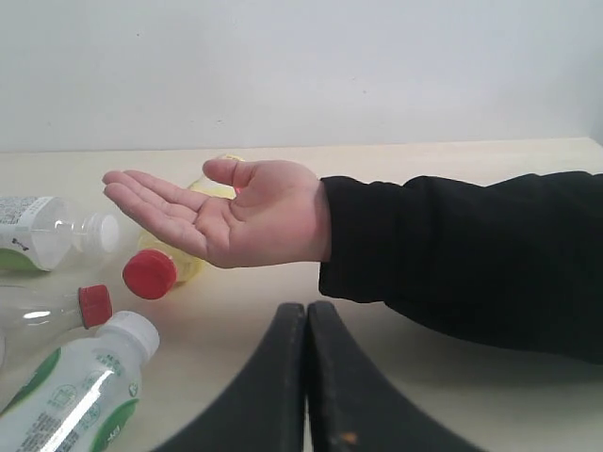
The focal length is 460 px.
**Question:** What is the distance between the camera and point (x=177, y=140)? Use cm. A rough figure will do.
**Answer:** 68

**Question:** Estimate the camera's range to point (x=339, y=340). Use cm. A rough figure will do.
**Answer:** 9

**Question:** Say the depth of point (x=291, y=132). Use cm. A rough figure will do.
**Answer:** 67

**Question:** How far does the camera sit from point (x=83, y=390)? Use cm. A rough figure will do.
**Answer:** 25

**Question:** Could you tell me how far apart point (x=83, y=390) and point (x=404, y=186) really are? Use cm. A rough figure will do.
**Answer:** 22

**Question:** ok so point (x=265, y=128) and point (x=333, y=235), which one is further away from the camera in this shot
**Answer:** point (x=265, y=128)

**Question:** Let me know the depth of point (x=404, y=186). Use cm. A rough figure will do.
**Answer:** 30

